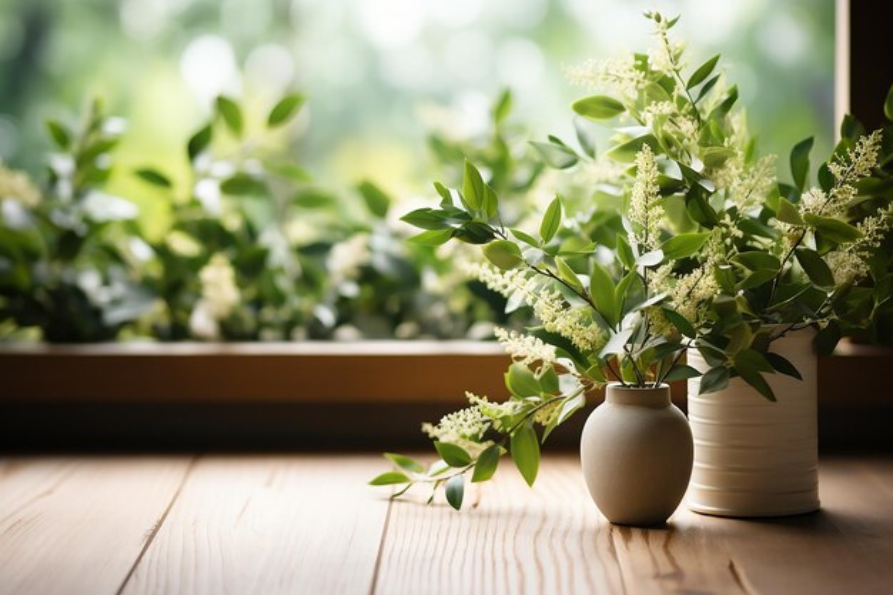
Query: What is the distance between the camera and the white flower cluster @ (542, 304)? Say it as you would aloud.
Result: four feet
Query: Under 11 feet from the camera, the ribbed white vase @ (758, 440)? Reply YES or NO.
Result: YES
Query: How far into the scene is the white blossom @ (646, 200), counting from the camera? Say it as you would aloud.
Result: four feet
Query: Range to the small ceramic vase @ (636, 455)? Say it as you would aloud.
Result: four feet
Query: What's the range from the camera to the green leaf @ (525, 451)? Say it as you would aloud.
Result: four feet
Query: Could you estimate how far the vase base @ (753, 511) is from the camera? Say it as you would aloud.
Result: four feet
